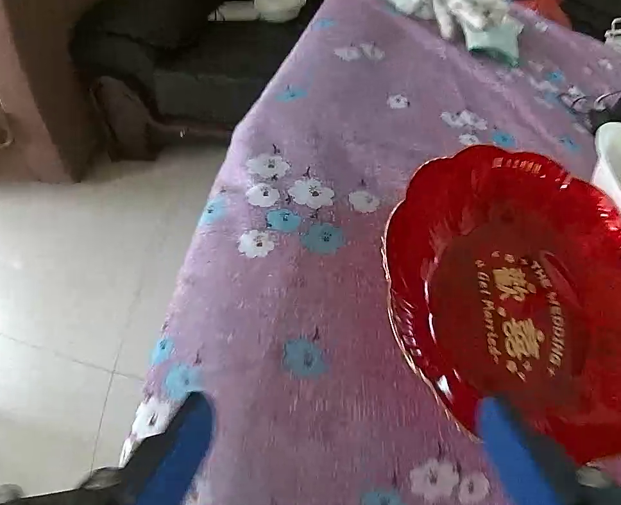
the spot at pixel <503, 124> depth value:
319mm
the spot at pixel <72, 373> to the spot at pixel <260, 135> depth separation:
625mm
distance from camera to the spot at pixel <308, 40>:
364mm
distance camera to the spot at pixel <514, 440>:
81mm
